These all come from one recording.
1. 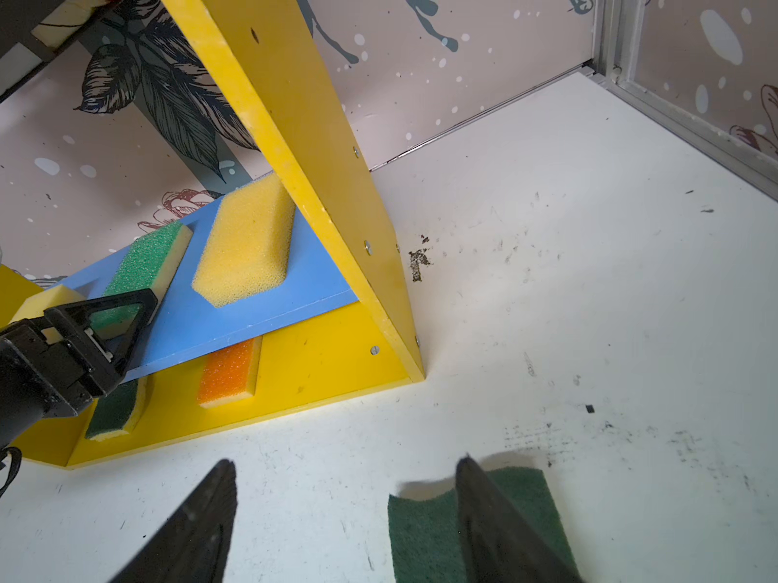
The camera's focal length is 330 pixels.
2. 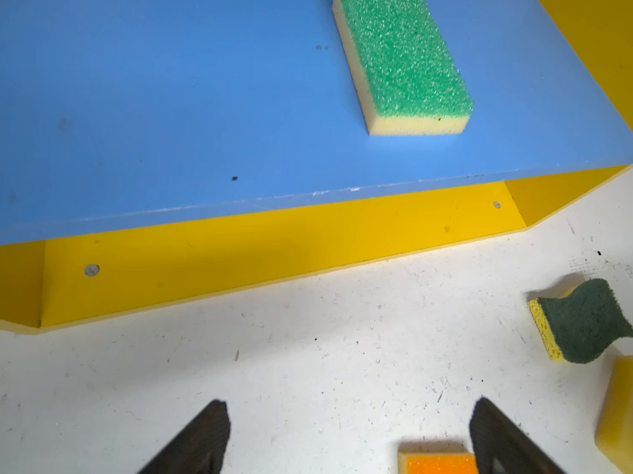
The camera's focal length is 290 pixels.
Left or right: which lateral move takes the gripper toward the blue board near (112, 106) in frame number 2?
left
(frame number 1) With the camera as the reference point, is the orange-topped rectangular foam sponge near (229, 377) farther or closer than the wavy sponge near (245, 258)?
farther
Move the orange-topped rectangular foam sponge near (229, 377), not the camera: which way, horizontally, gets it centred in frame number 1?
right
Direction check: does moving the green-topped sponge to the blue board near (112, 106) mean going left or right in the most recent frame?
left
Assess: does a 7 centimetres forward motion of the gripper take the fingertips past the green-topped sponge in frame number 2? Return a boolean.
false
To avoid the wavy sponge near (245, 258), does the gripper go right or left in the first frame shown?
right
